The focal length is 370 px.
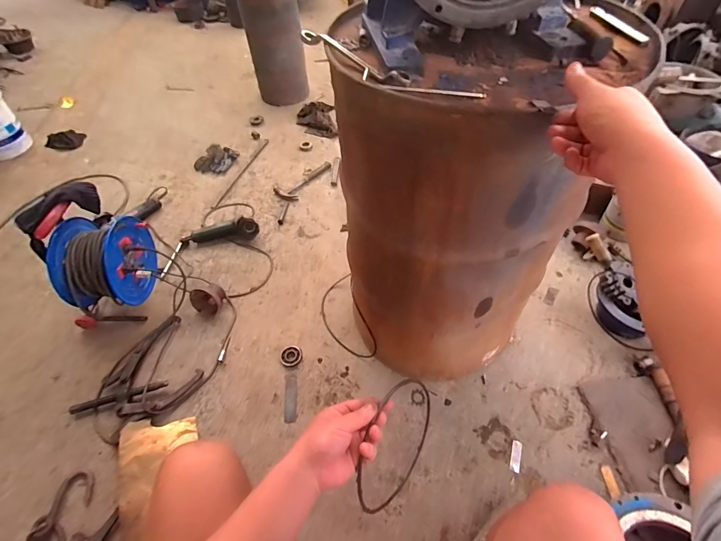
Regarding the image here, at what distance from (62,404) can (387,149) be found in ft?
4.37

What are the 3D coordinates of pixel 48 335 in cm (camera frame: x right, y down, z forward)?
(-114.1, 23.6, 136.1)

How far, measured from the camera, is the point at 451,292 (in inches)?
31.51

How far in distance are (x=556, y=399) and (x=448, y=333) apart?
48.8 cm

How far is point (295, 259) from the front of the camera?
152.5 centimetres

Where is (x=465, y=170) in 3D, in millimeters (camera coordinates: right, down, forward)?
(161, -154, 570)

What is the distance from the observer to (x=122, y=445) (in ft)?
3.53

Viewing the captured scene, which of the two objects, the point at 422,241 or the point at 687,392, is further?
the point at 422,241

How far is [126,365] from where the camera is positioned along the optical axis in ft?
4.12

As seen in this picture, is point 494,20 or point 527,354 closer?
point 494,20

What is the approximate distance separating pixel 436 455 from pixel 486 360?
32.6 centimetres

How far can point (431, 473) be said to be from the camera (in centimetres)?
102.5

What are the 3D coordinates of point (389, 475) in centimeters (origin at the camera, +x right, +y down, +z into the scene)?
(7.8, 56.0, 101.6)

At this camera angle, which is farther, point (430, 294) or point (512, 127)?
point (430, 294)

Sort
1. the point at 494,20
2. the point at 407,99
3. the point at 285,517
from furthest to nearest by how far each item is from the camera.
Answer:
the point at 494,20 → the point at 407,99 → the point at 285,517

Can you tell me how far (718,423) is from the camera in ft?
0.83

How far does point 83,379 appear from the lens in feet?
4.16

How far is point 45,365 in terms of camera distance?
1.32m

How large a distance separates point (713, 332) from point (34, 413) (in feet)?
5.42

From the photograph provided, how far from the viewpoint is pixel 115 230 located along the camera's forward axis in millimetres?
1178

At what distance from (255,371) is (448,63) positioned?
41.16 inches

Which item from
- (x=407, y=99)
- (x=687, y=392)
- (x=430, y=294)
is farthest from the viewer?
(x=430, y=294)

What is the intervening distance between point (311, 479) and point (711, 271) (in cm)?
47.9
